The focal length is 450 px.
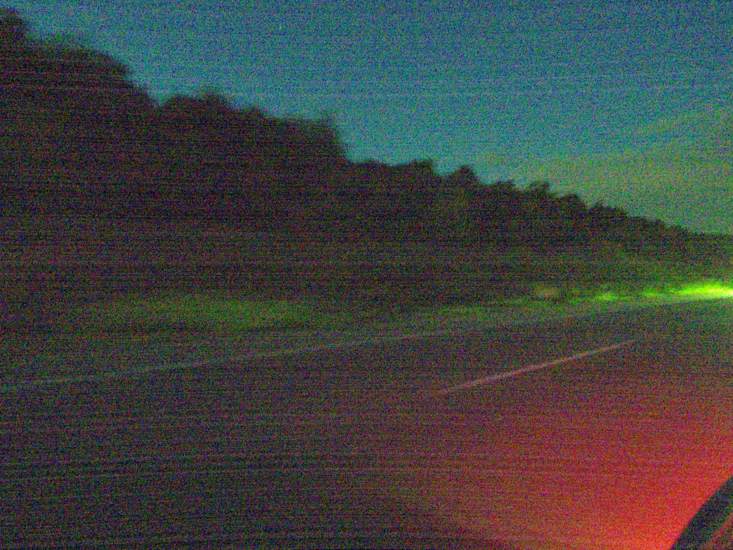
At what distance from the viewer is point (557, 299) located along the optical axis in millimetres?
23179

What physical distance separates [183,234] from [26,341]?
846 cm

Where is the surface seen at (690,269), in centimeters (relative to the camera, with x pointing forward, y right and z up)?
(5355, 3783, 57)

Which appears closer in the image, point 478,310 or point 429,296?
point 478,310

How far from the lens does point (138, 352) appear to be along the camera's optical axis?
8.47 meters

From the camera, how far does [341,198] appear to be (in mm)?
27352

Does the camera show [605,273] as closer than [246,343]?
No

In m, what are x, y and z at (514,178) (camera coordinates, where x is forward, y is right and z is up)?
(69.66, 22.67, 14.25)

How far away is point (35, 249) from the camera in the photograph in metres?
12.6

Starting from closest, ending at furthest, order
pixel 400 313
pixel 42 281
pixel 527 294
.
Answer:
pixel 42 281
pixel 400 313
pixel 527 294

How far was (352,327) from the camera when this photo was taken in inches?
485

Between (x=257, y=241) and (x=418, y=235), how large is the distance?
1282cm

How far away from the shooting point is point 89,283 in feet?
41.3

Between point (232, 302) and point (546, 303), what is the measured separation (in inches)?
589

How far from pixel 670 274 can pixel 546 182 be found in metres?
25.3

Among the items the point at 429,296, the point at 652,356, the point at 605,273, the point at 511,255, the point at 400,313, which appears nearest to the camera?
the point at 652,356

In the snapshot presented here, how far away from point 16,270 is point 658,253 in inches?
2400

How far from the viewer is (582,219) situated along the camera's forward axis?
2824 inches

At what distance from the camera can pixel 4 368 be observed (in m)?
7.09

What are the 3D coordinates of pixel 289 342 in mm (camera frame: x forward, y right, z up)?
(9627, -1620, -1380)

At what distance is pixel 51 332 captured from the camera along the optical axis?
965cm

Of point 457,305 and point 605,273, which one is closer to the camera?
point 457,305

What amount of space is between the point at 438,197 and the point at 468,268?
7289 millimetres
